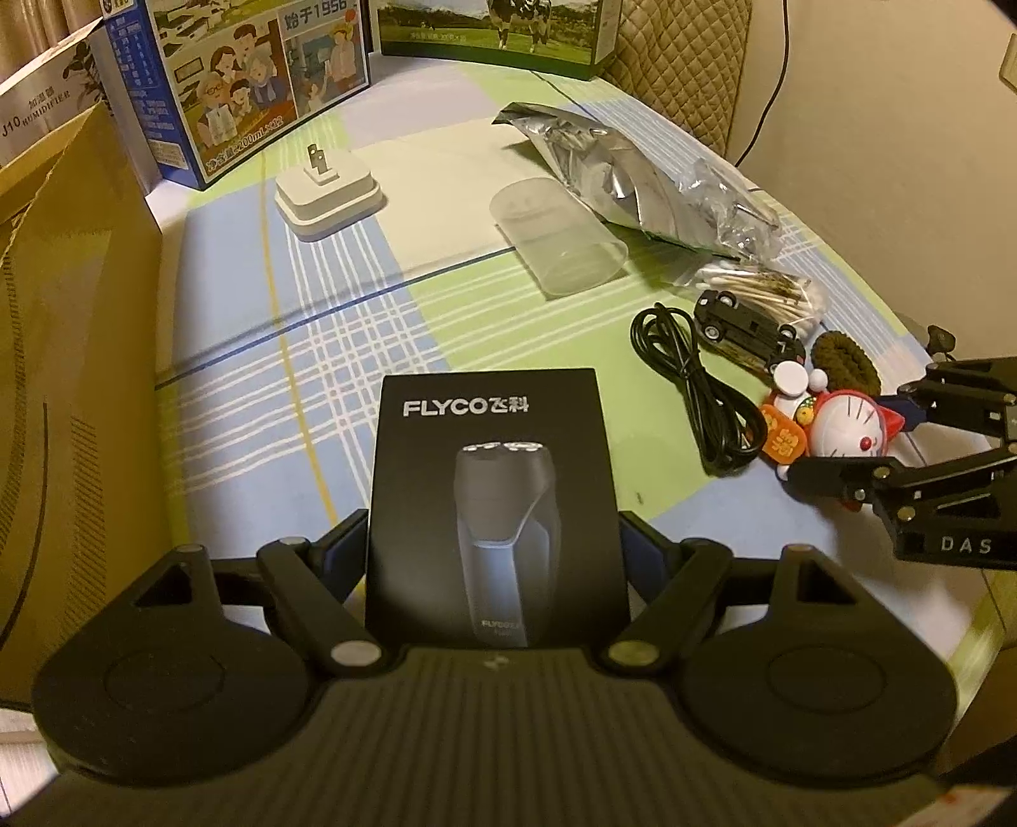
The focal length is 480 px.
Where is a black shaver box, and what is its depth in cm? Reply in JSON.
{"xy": [496, 546], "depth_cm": 13.3}
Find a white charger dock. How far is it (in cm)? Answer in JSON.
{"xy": [326, 193], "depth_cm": 26.2}
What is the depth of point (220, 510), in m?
0.186
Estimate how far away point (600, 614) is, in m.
0.122
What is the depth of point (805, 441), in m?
0.180
